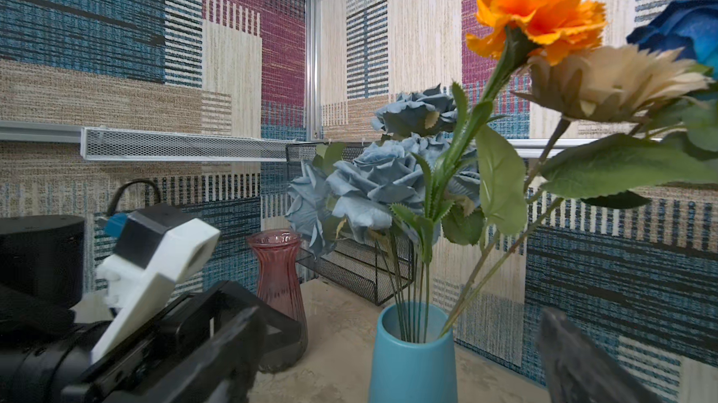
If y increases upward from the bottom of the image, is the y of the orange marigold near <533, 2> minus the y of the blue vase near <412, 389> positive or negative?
positive
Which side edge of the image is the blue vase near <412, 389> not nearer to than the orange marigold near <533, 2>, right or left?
right
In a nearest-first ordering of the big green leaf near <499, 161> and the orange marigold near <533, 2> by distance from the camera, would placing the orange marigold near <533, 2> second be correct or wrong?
wrong
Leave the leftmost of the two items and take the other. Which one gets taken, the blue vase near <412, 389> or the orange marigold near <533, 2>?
the orange marigold
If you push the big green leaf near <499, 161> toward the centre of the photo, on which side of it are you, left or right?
right
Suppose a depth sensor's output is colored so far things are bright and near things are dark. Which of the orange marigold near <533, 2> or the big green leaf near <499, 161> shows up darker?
the orange marigold
